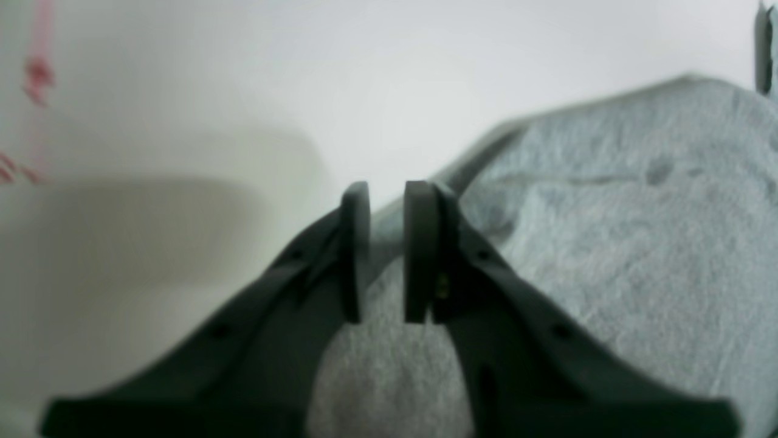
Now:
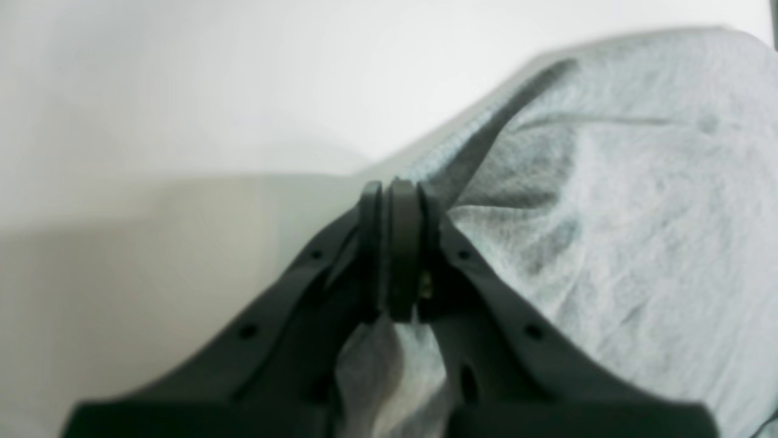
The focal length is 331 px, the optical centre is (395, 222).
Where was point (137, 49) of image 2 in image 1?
[180, 162]
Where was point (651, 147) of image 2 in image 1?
[605, 200]
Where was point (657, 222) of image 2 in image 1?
[618, 265]
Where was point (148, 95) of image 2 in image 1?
[187, 195]
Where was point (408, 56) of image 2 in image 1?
[387, 145]
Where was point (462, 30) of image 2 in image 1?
[430, 120]
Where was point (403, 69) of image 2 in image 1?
[383, 156]
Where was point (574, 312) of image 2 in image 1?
hidden
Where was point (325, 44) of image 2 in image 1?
[320, 143]
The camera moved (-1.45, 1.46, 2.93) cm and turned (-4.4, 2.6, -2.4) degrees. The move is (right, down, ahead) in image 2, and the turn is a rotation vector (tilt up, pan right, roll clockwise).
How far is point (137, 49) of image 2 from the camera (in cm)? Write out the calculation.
In image 1: (180, 162)
Lens distortion: small
Corrected for the turn = (180, 162) rotated by (4.4, -2.6, 2.4) degrees = (157, 123)
Parallax in y = 123 - 49 = 74 px
Pixels from centre = 123 - 222 = -99 px
Depth = (focal length * move down - pixels from centre * move ahead) / parallax = (331 * 1.46 - (-99) * 2.93) / 74 = (483.26 - (-290.07)) / 74 = 773.33 / 74 = 10.5 cm
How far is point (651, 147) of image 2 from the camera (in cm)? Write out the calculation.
In image 1: (605, 200)
Lens distortion: small
Corrected for the turn = (605, 200) rotated by (4.4, -2.6, 2.4) degrees = (587, 184)
Parallax in x = 587 - 651 = -64 px
Pixels from centre = 587 - 395 = 192 px
Depth = (focal length * move right - pixels from centre * move ahead) / parallax = (331 * (-1.45) - 192 * 2.93) / (-64) = (-479.95 - 562.56) / (-64) = -1042.51 / (-64) = 16.3 cm
